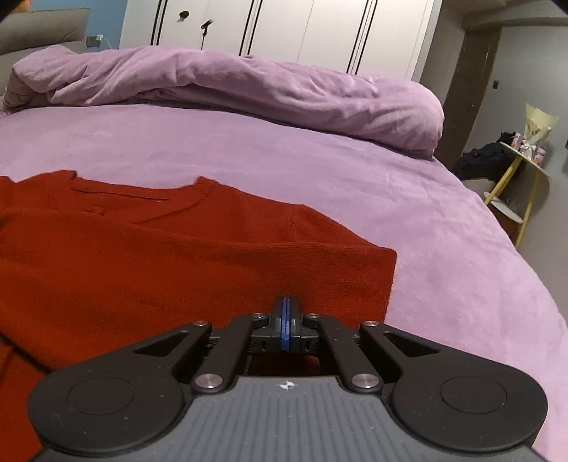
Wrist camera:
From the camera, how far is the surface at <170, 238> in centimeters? Depth: 16.8 cm.
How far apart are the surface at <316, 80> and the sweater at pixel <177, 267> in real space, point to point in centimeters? Estimated: 63.1 cm.
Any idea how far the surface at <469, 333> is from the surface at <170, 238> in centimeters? Around 23.8 cm.
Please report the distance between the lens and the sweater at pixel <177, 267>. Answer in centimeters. I'd estimate 15.6 cm.
